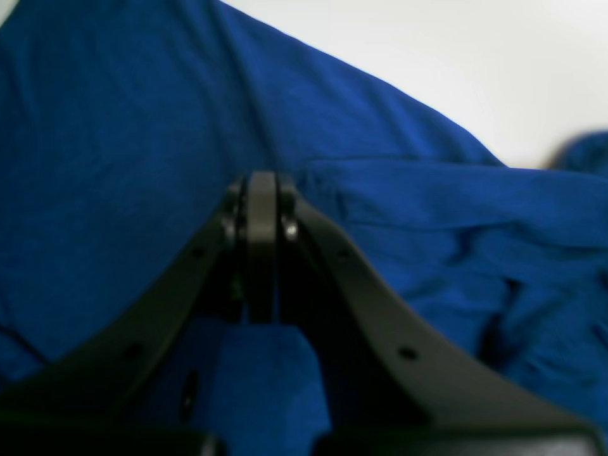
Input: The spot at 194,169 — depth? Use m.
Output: 0.241 meters.
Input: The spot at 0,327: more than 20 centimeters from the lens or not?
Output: Yes.
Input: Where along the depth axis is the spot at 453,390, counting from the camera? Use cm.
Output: 5.2 centimeters.
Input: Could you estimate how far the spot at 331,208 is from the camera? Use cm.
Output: 23.7 centimeters.
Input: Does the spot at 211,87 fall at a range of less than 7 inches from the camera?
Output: No.
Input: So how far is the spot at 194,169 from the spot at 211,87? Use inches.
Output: 2.4 inches.
